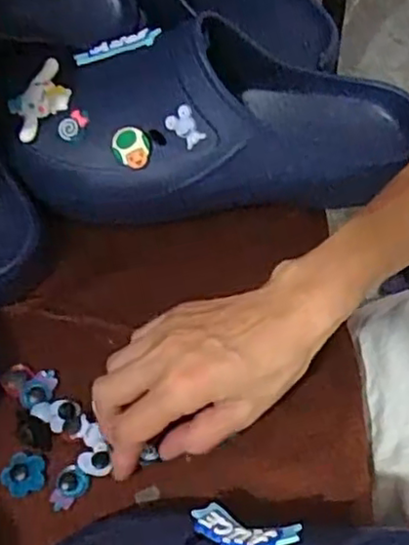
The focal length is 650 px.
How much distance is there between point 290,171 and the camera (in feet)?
1.481

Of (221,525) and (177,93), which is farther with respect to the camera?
(177,93)

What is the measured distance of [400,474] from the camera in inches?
18.10

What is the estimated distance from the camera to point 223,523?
0.334 metres

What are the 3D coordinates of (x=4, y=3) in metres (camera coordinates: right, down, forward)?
(-0.145, -0.199, 0.500)

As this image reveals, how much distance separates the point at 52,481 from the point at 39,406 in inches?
1.83

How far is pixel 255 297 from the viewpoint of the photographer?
375 mm

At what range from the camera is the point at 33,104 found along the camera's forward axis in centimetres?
46.7

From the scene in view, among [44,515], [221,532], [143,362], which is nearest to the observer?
[221,532]

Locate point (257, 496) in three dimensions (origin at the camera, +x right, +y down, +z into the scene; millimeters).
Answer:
(32, 134, 392)

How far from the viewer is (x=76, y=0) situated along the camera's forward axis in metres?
0.527

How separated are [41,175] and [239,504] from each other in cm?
25.9

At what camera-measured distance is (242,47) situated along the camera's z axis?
480 mm

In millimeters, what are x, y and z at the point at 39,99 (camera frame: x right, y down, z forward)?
(-112, -120, 467)

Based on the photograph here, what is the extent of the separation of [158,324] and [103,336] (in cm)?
8.2

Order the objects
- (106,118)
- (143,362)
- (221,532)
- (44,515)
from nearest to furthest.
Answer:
(221,532) < (143,362) < (44,515) < (106,118)

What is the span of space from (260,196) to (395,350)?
0.164 m

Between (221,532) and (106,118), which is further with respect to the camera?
(106,118)

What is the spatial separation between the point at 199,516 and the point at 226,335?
3.71 inches

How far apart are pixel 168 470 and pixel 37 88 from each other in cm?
27.3

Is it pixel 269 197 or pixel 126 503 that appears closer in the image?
pixel 126 503

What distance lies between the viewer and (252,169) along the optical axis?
1.466 ft

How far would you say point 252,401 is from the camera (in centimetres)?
36.6
